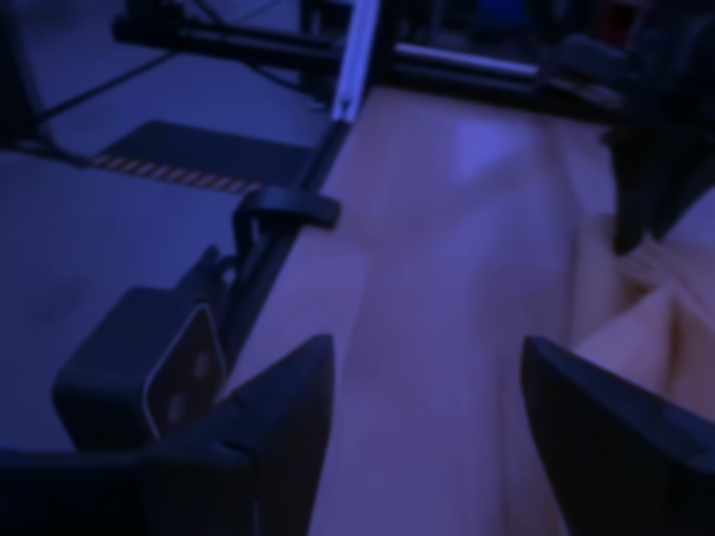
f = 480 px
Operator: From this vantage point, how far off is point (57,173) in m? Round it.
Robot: 1.8 m
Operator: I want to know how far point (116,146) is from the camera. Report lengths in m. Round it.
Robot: 2.0 m
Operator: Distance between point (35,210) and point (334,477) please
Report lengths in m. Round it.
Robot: 1.8 m
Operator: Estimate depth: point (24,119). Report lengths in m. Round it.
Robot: 1.9 m
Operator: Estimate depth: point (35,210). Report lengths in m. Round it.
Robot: 1.7 m
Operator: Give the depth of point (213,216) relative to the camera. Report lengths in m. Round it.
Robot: 1.7 m
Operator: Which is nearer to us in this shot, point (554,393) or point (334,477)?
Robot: point (554,393)
